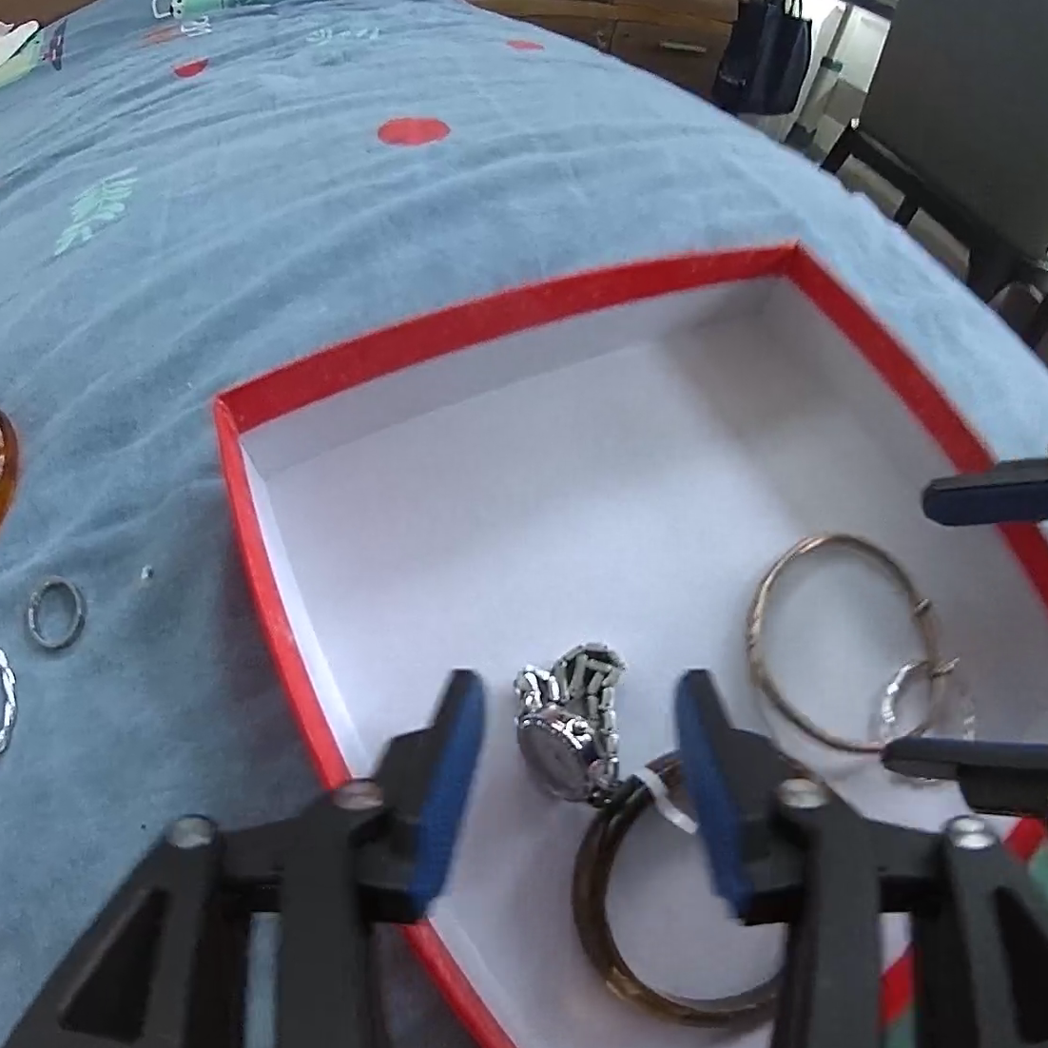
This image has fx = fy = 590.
Fingers open to 4.4 cm. Is the silver watch near x=565, y=705 narrow enough for them? Reply YES or NO.

YES

Determine whether the red-rimmed box near x=501, y=481 is down or up from the silver watch near x=565, y=705 in the image.

up

